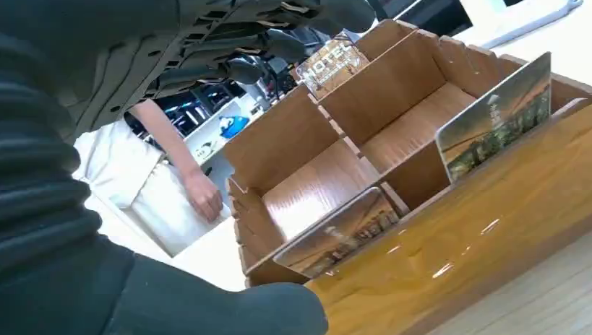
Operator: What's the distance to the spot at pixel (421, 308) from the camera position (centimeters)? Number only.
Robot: 15.8
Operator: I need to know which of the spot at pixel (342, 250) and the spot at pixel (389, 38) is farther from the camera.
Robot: spot at pixel (389, 38)
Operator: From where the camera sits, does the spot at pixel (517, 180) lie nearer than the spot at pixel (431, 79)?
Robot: yes
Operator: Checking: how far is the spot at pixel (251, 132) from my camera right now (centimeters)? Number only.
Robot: 27.9
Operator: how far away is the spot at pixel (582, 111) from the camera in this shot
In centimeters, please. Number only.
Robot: 13.5
